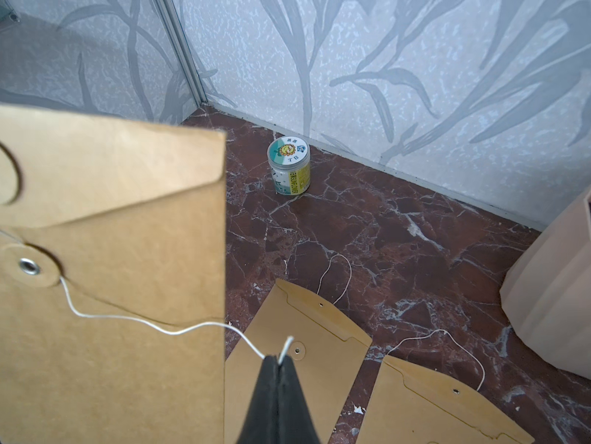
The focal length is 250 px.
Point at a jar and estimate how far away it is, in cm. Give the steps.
Pixel: (289, 151)
Opposite edges: (270, 165), (309, 165)
Size in pixels = 309 - 270 = 39 px
Actual size ≈ 7.7 cm
Depth = focal length * actual size / size in pixels = 250 * 7.7 / 39 = 49.4 cm
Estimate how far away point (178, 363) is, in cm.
14.1
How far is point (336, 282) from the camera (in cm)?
43.1
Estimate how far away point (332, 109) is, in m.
0.56
